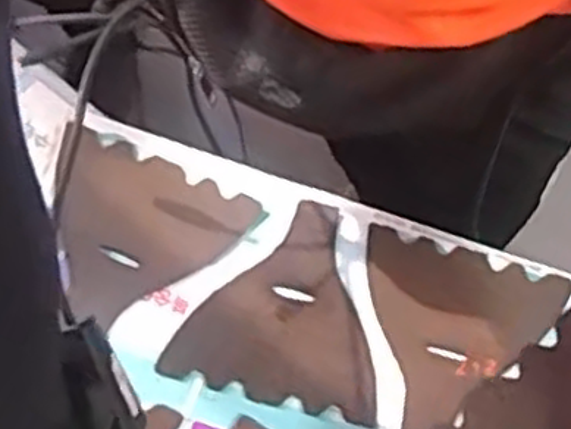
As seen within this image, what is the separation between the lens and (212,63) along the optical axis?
0.56m

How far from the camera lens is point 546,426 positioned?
497 millimetres

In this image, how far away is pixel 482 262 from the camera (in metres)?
0.66

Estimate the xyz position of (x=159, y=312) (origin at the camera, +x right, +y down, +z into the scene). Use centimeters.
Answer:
(-8.4, 6.8, 66.0)

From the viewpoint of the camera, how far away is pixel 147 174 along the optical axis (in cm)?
69.4

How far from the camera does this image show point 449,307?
647 mm

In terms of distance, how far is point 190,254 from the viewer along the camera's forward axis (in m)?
0.67

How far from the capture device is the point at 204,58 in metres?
0.56

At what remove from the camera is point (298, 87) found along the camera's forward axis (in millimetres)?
559

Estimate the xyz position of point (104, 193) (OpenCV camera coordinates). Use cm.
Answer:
(-12.5, -1.4, 68.6)

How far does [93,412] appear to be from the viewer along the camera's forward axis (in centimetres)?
46.3

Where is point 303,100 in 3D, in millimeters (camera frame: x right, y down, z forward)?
(12, -66, 558)
